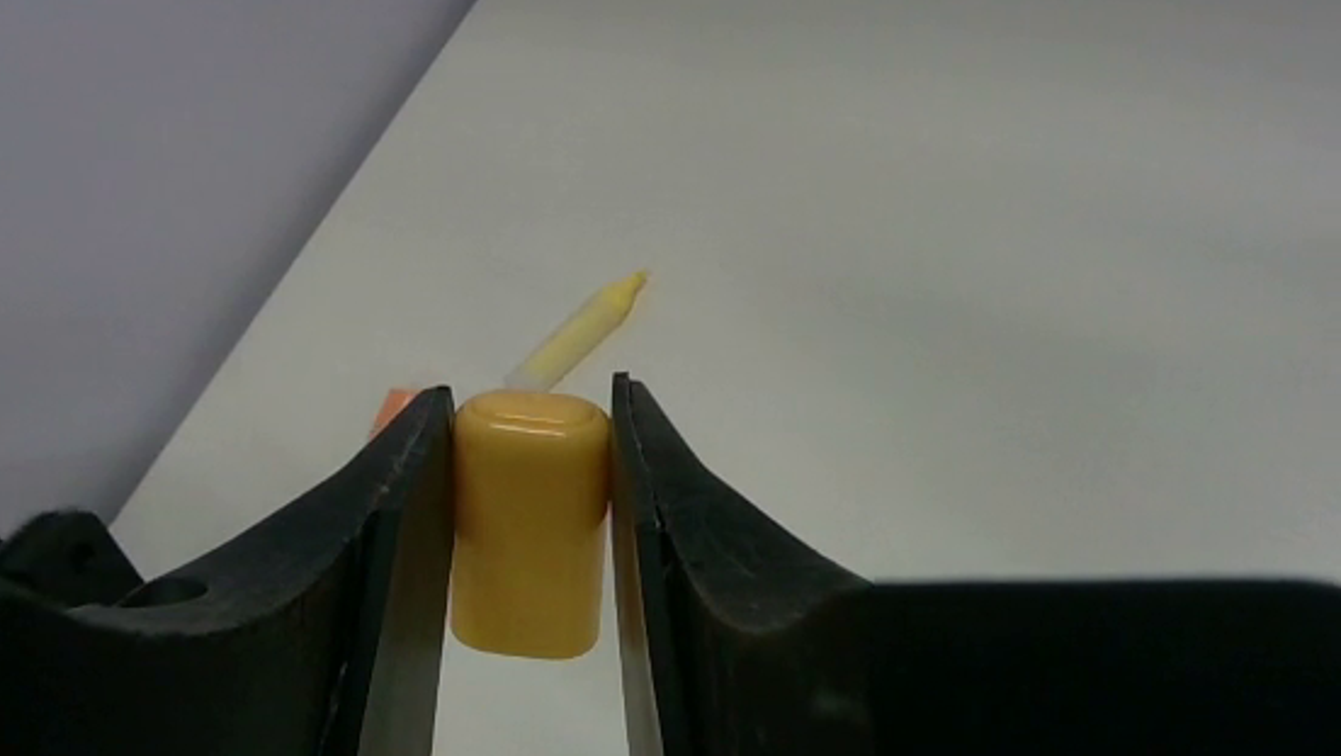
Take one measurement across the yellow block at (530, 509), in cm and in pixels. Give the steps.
Real size ≈ 4.3 cm
Edges: (527, 654), (533, 392)
Size in the image = sqrt((533 - 527)^2 + (654 - 392)^2) = 262 px
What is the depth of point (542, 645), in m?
0.15
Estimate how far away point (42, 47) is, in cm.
60.9
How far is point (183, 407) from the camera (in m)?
0.73
